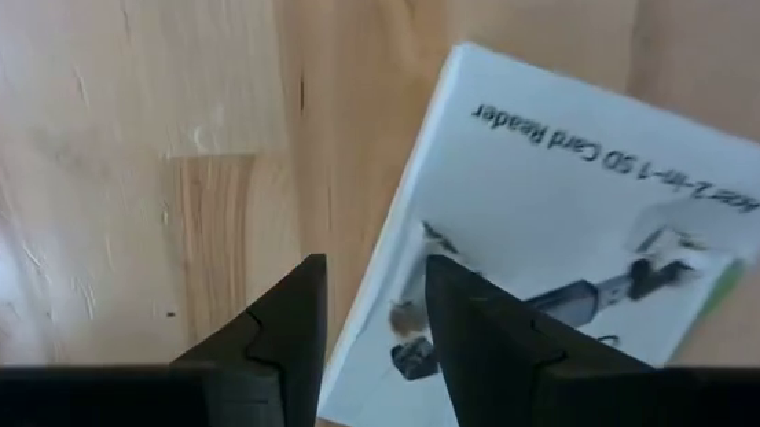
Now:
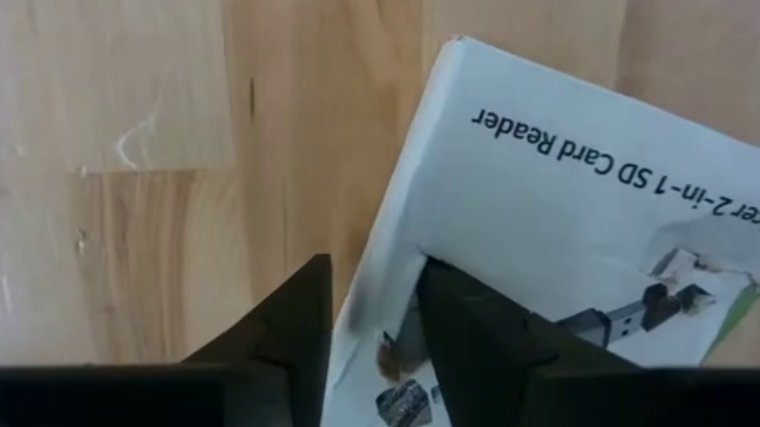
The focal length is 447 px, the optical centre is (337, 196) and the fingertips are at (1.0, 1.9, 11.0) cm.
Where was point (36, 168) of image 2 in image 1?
[131, 152]
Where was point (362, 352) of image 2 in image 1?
[378, 309]
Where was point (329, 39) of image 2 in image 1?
[365, 41]
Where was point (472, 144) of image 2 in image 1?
[472, 135]
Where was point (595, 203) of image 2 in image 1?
[582, 188]
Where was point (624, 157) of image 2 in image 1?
[610, 145]
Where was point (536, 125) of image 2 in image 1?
[529, 118]
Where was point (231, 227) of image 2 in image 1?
[284, 199]
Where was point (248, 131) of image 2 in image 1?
[298, 121]
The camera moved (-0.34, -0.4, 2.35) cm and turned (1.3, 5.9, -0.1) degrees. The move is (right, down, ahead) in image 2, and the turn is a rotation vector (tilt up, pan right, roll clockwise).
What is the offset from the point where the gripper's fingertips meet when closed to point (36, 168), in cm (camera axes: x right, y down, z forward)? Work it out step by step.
Same point in image 1: (131, 152)
Lens distortion: small
Corrected for the turn = (131, 152) rotated by (-1.3, -5.9, 0.1) degrees = (73, 160)
Parallax in x = 73 - 36 = 37 px
Pixels from centre = 73 - 337 = -264 px
Depth = (focal length × move right - pixels from centre × move ahead) / parallax = (447 × (-0.34) - (-264) × 2.35) / 37 = (-151.98 - (-620.4)) / 37 = 468.42 / 37 = 12.7 cm
Right of the camera = (x - centre x) × depth / focal length = (36 - 337) × 12.7 / 447 = -8.6 cm
Down from the camera = (y - centre y) × depth / focal length = (168 - 196) × 12.7 / 447 = -0.8 cm
From the fingertips = (right, down, depth) - fingertips = (-8.6, -0.8, 12.7) - (1.0, 1.9, 11.0) = (-9.6, -2.7, 1.7) cm
Would the fingertips close on that exact spot? no
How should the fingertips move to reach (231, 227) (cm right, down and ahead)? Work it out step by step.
Same point in image 1: (284, 199)
Lens distortion: small
Corrected for the turn = (284, 199) rotated by (-1.3, -5.9, 0.1) degrees = (237, 209)
Parallax in y = 209 - 227 = -18 px
Pixels from centre = 209 - 196 = 13 px
Depth = (focal length × move down - pixels from centre × move ahead) / parallax = (447 × (-0.4) - 13 × 2.35) / (-18) = (-178.8 - 30.55) / (-18) = -209.35 / (-18) = 11.6 cm
Right of the camera = (x - centre x) × depth / focal length = (231 - 337) × 11.6 / 447 = -2.8 cm
Down from the camera = (y - centre y) × depth / focal length = (227 - 196) × 11.6 / 447 = 0.8 cm
From the fingertips = (right, down, depth) - fingertips = (-2.8, 0.8, 11.6) - (1.0, 1.9, 11.0) = (-3.8, -1.1, 0.6) cm
Would the fingertips close on that exact spot? maybe
